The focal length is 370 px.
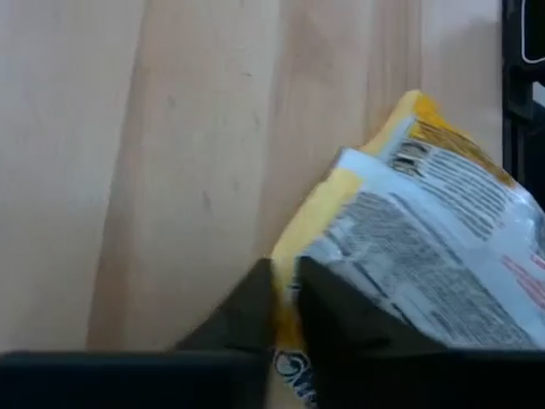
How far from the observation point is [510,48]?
7.96 inches

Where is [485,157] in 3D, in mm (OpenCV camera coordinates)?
(73, -16, 130)

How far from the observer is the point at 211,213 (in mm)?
112

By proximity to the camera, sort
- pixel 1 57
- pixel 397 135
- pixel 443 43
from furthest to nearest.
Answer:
pixel 443 43, pixel 397 135, pixel 1 57

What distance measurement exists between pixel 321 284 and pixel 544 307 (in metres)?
0.069

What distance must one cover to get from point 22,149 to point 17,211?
0.051 ft

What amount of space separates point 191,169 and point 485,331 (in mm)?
93

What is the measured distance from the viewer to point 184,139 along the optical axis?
110 millimetres

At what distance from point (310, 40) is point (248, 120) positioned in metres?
0.044

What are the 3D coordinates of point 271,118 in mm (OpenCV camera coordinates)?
(0, -30, 127)

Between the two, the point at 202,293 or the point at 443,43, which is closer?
the point at 202,293

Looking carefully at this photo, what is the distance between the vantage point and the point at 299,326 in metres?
0.096

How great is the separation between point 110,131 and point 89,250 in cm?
3.3

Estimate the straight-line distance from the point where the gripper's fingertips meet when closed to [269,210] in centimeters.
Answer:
2.3

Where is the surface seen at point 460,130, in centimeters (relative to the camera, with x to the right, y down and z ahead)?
(9.1, -3.6, 18.4)

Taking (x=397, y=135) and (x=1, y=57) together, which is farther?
(x=397, y=135)

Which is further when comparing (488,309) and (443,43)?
(443,43)

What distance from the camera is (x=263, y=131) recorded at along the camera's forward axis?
125mm

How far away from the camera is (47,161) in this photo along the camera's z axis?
0.090 m

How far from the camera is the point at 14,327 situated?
83 mm

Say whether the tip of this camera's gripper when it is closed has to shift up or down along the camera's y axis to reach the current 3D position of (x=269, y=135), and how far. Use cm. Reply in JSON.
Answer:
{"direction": "up", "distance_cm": 4.4}

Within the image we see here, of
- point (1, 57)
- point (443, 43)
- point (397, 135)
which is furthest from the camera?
point (443, 43)

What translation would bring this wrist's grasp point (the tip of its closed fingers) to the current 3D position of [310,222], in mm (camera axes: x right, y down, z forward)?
(7, -15, -2)

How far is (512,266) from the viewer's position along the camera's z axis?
10.7 centimetres

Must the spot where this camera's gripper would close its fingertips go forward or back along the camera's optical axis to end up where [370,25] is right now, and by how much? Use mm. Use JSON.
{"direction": "forward", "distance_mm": 48}

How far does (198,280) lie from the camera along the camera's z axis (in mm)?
108

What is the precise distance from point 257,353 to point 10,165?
0.245 feet
